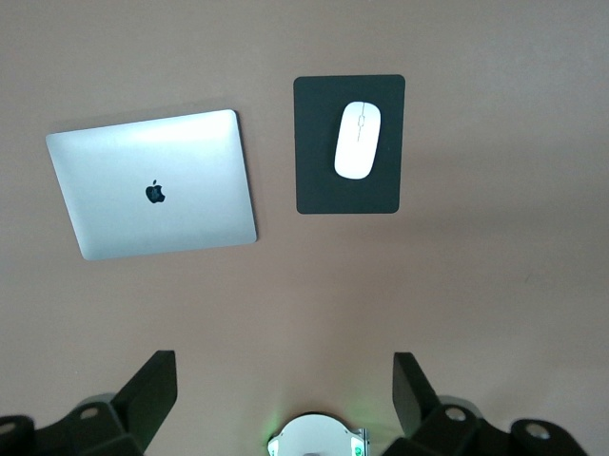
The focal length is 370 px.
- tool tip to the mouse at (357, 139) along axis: 15.4 inches
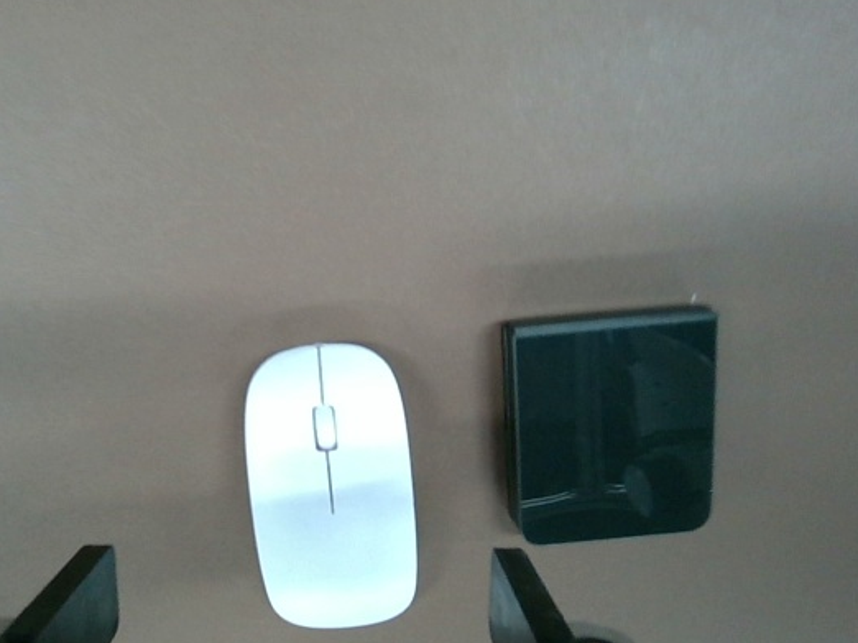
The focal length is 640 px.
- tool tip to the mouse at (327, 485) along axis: 2.2 inches
